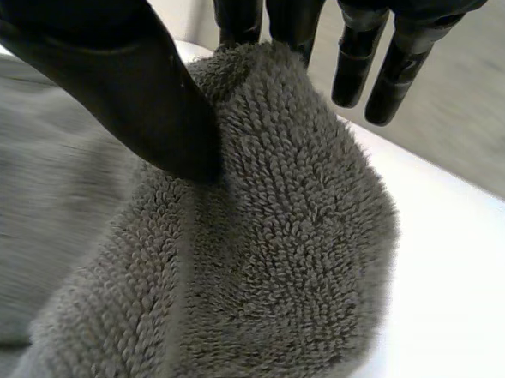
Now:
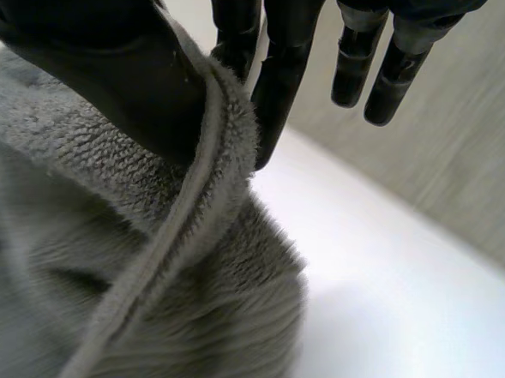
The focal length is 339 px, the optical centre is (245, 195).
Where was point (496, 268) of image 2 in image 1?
[449, 166]
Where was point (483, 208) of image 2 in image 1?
[434, 109]
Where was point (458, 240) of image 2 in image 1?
[413, 145]
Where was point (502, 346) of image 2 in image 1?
[455, 222]
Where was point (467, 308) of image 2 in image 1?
[423, 195]
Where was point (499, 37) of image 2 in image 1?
out of view
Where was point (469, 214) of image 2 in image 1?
[421, 118]
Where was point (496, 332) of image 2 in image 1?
[450, 212]
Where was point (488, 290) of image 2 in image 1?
[442, 182]
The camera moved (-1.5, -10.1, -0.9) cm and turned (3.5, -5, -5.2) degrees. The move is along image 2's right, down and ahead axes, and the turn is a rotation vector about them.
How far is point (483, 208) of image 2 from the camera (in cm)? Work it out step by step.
Same point in image 1: (434, 109)
Lens distortion: small
Without the rotation = (434, 109) rotated by (-3.5, 5, 5.2) degrees = (479, 146)
Disparity in y = 146 - 208 = -62 px
Pixels from centre = 146 - 195 = -49 px
Depth = (focal length * move down - pixels from centre * move ahead) / disparity = (339 * (-10.1) - (-49) * (-0.9)) / (-62) = (-3423.9 - 44.1) / (-62) = -3468 / (-62) = 55.9 cm
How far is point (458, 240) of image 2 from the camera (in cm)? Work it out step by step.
Same point in image 1: (413, 145)
Lens distortion: small
Without the rotation = (413, 145) rotated by (-3.5, 5, 5.2) degrees = (454, 181)
Disparity in y = 181 - 240 = -59 px
Pixels from centre = 181 - 195 = -14 px
Depth = (focal length * move down - pixels from centre * move ahead) / disparity = (339 * (-10.1) - (-14) * (-0.9)) / (-59) = (-3423.9 - 12.6) / (-59) = -3436.5 / (-59) = 58.2 cm
